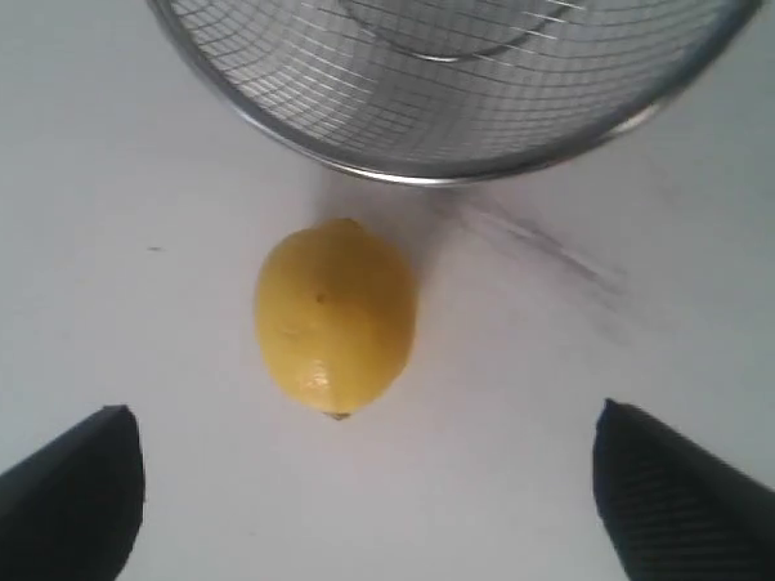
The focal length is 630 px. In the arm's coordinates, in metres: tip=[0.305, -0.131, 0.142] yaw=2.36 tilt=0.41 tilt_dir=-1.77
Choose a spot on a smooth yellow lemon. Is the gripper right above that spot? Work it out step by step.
Smooth yellow lemon: at (335, 320)
Spot straight below the gripper: (443, 357)
Offset right in the picture ≈ -0.028 m
Offset up in the picture ≈ 0.018 m
Picture right, in the arm's axes = (cos(yaw), sin(yaw)) = (cos(2.36), sin(2.36)) = (-0.710, 0.704)
Picture up, in the arm's axes = (-sin(yaw), cos(yaw)) = (-0.704, -0.710)
Move = offset right × picture right + offset up × picture up = -0.028 × (-0.710, 0.704) + 0.018 × (-0.704, -0.710) = (0.007, -0.032) m
Target = tip + move = (0.305, -0.131) + (0.007, -0.032) = (0.312, -0.163) m
Distance to move = √(0.007² + (-0.032)²) = 0.033 m
Lined up (within 0.02 m)? 0.033 ≥ 0.02, so no
